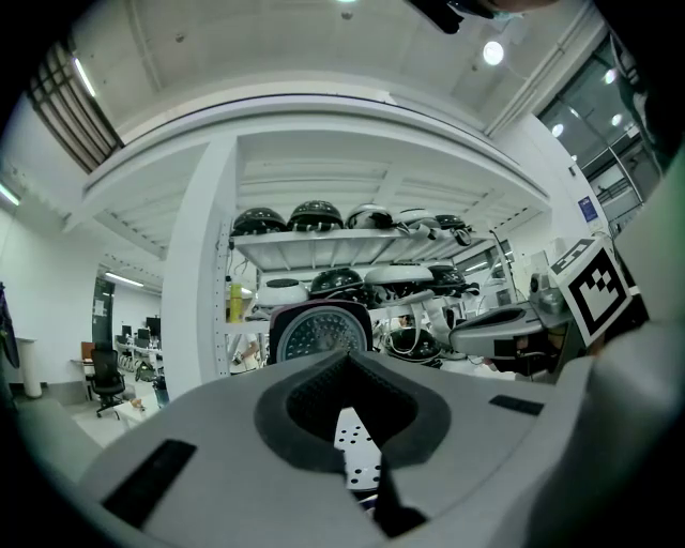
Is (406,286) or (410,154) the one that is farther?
(410,154)

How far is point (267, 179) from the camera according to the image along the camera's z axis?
148.0cm

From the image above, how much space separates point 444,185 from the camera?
72.19 inches

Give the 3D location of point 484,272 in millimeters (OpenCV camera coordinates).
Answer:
(4352, 2, 4113)

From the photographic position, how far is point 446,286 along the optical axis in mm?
842

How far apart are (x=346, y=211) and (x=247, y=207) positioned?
52.50 inches

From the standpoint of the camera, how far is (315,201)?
799 mm

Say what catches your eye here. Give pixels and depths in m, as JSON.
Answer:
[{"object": "raised lid", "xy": [314, 334], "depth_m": 0.370}]

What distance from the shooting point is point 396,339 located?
36.49 inches

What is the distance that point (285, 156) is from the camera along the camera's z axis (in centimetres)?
105.8

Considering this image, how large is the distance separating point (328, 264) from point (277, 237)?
2.063 ft

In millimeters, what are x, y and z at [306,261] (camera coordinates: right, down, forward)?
(-283, -80, 1191)

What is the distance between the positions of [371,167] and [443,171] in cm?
75.6

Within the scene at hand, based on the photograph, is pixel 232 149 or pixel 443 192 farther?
pixel 443 192

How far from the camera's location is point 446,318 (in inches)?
30.45

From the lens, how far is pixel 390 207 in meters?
2.25

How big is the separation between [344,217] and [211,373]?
91.39 inches

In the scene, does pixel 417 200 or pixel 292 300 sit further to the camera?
pixel 417 200
